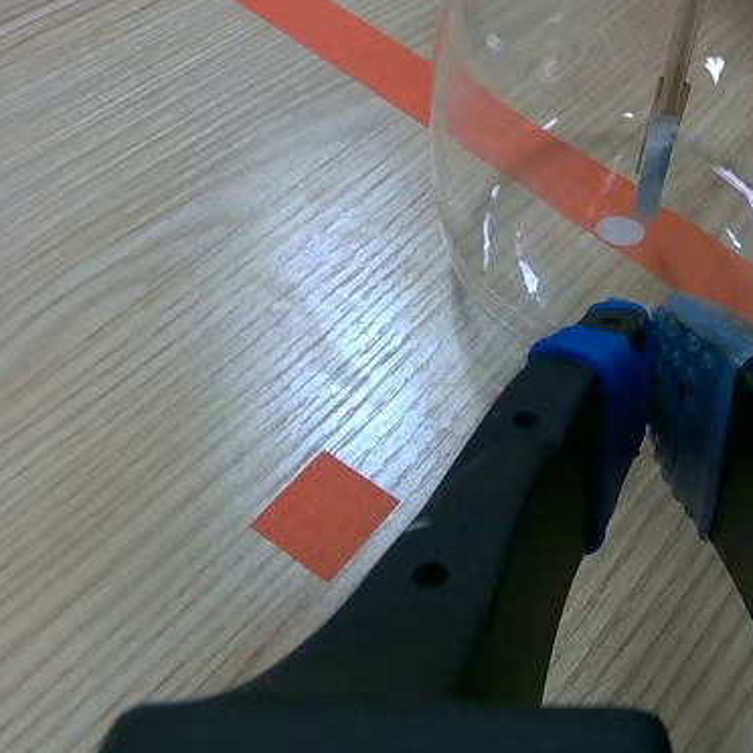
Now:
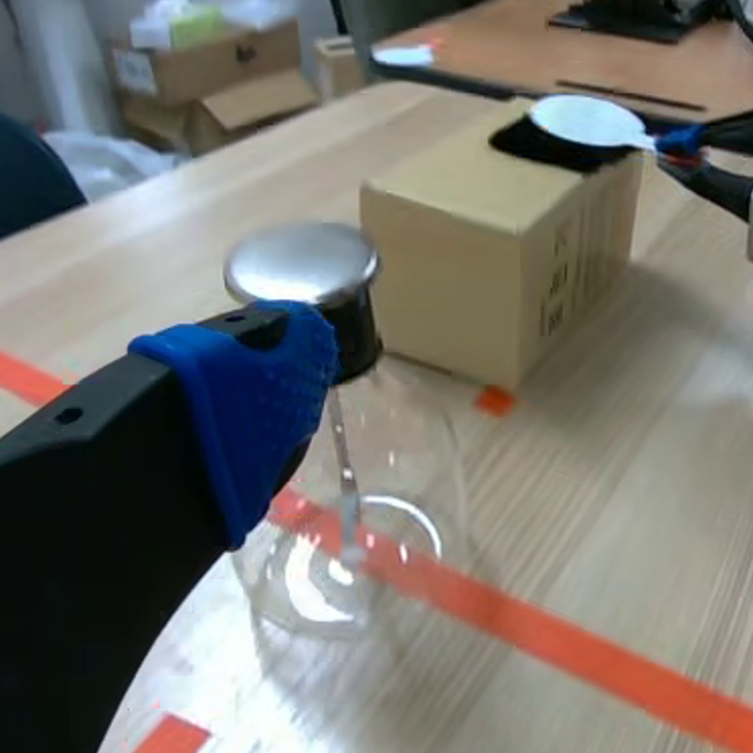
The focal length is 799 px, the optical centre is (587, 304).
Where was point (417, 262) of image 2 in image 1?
out of view
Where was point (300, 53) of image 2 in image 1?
out of view
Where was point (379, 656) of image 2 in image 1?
hidden
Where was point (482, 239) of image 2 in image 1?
out of view
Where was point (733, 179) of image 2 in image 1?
out of view
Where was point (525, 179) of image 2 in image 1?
out of view
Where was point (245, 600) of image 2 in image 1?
[443, 275]
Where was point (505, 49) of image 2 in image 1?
out of view
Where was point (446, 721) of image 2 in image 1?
out of view
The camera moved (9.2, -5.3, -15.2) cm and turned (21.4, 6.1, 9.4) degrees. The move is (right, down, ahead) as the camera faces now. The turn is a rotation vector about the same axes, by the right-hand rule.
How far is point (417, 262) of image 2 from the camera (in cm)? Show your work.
Match in image 1: out of view, so can't triangulate
Depth: about 42.6 cm
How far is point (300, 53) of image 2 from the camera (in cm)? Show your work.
Match in image 1: out of view, so can't triangulate
Depth: about 231.3 cm
